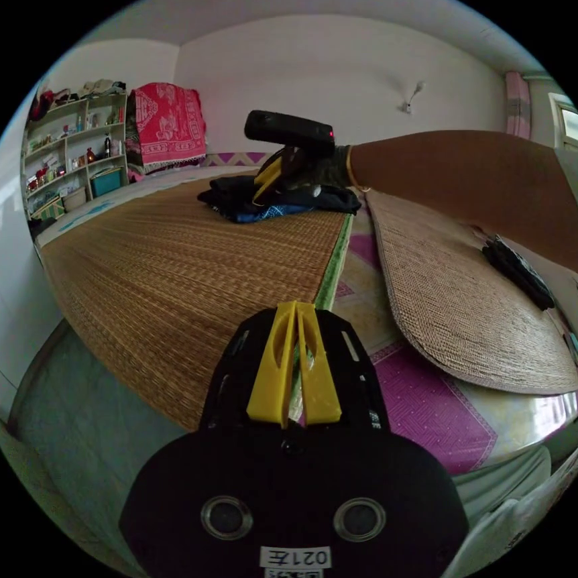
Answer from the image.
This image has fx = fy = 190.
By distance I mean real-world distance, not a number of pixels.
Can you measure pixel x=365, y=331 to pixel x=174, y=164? 107.5 inches
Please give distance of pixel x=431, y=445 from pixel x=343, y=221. 19.4 inches
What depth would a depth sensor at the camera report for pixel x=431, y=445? 4.2 inches
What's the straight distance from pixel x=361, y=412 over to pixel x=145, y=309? 9.5 inches
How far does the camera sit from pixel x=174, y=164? 71.8 inches
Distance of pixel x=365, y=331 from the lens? 8.8 inches
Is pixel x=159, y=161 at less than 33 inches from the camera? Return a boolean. false
